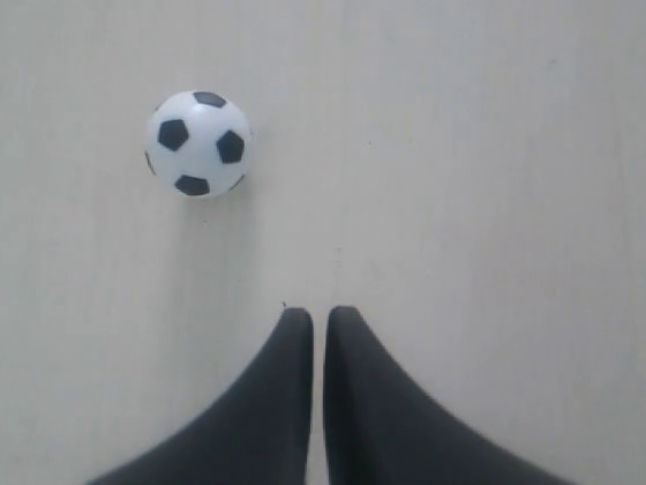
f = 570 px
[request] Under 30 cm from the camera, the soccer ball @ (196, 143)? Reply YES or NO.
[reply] YES
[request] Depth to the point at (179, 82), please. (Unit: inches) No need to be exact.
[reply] 8 in
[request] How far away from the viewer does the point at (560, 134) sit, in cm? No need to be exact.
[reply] 17 cm
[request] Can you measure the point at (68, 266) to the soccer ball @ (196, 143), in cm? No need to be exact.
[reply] 9 cm
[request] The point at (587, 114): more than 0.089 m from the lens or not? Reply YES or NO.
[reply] YES
